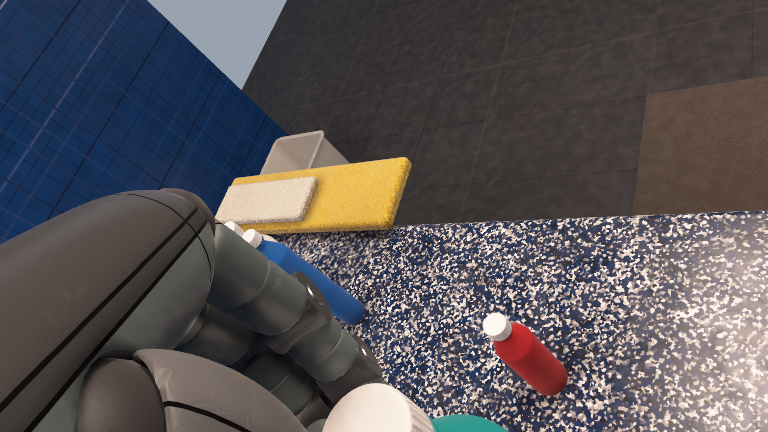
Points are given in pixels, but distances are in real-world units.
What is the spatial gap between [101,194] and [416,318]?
1.771 metres

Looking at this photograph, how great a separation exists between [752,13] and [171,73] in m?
2.195

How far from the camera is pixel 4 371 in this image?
6.9 cm

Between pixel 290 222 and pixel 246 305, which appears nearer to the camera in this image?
pixel 246 305

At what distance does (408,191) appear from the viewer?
7.895 feet

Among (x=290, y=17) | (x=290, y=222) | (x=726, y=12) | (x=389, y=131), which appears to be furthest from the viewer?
(x=290, y=17)

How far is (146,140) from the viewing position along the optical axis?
2460mm

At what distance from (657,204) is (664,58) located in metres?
0.599

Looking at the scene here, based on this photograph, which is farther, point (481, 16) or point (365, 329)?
point (481, 16)

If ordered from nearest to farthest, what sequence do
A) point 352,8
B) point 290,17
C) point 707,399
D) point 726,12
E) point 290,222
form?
point 707,399, point 290,222, point 726,12, point 352,8, point 290,17

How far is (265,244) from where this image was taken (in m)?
0.867

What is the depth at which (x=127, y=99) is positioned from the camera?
240.1cm

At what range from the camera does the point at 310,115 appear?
311.1 cm

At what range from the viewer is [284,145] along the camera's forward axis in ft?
8.361

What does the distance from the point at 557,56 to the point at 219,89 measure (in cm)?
149.3

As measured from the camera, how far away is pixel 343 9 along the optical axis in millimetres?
3533

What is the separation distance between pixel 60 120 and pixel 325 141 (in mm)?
967

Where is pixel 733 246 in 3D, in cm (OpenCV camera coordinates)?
(43.6, 3.8, 75.1)

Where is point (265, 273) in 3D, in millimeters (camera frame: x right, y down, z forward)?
(-32, 16, 162)

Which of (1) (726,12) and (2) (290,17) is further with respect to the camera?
(2) (290,17)

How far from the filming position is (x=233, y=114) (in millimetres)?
2824

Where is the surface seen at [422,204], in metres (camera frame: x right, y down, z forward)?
(0.149, -0.044, 2.325)

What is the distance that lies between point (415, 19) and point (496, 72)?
749 mm
